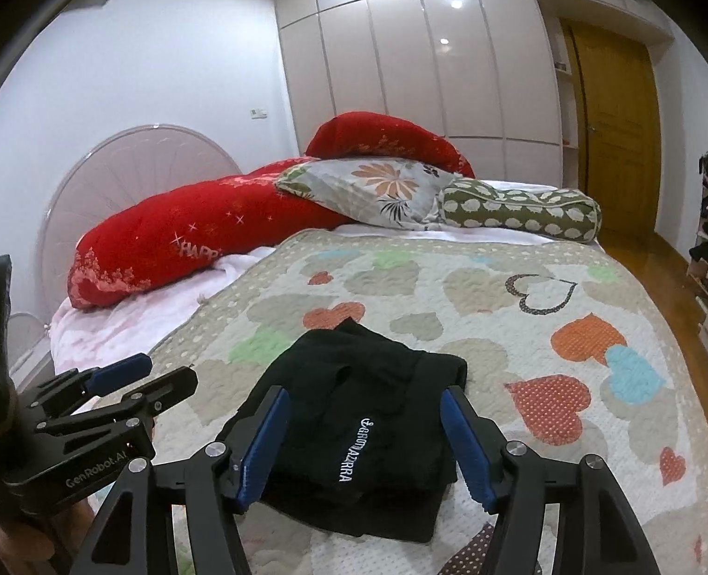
The camera is separated from the point at <561, 165> by 1.493 meters.
In the depth comparison of the point at <592, 196> and the point at <298, 413>, the closer one is the point at <298, 413>.
The camera sees the point at <466, 189> at a depth of 0.625 meters.
The distance of the point at <144, 193> from the point at <466, 189> is about 1.511 meters.
Out of the point at <320, 135> and the point at <604, 316>, the one further from the camera is the point at <320, 135>.
By my estimate, the point at <144, 193> is 1.174 meters from the camera.
